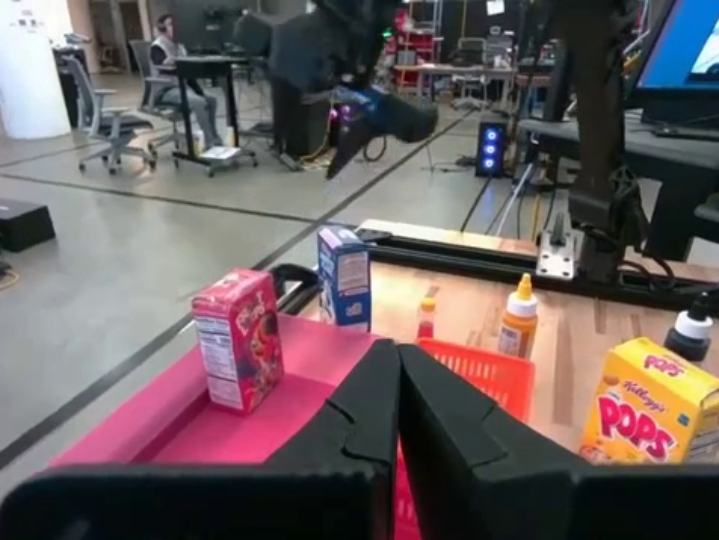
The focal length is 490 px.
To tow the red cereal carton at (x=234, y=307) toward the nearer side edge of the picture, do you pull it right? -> no
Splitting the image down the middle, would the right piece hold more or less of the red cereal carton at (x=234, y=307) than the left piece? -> less
